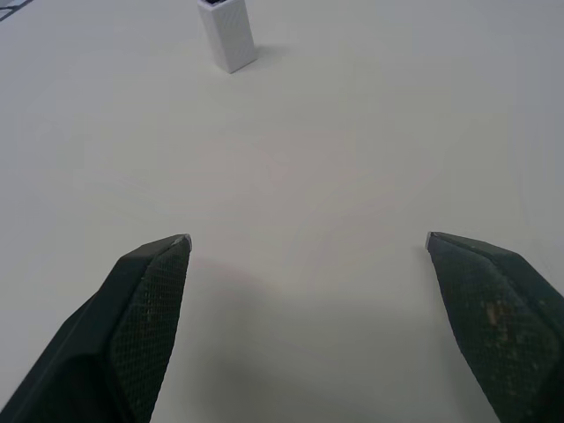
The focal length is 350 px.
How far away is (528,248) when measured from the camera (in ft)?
0.359

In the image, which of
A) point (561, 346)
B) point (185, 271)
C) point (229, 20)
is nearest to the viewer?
point (561, 346)

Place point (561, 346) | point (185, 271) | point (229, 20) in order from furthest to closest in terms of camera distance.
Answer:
point (229, 20)
point (185, 271)
point (561, 346)

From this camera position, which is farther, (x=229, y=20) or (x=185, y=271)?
(x=229, y=20)

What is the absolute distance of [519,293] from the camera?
2.47 inches

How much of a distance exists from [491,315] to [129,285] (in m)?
0.071

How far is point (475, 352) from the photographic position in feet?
0.244

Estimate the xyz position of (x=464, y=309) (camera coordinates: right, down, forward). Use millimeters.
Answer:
(42, 22, 79)

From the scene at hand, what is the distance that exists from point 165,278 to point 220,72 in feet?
0.478

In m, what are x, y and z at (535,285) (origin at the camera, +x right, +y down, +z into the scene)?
(0.047, 0.013, 0.064)

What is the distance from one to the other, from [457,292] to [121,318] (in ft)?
0.240

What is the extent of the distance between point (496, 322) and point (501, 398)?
0.014 m

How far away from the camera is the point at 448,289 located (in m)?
0.088

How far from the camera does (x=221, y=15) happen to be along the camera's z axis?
0.541 feet

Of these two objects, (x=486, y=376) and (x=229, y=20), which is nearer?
(x=486, y=376)

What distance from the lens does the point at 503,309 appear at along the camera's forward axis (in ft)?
0.215

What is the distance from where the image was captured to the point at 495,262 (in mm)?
70

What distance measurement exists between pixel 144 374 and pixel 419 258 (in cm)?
8.0

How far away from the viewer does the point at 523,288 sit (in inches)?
2.48

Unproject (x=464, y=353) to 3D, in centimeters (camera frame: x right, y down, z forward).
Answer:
(4.2, 3.2, 7.9)

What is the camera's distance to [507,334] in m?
0.065

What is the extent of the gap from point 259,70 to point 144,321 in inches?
6.14
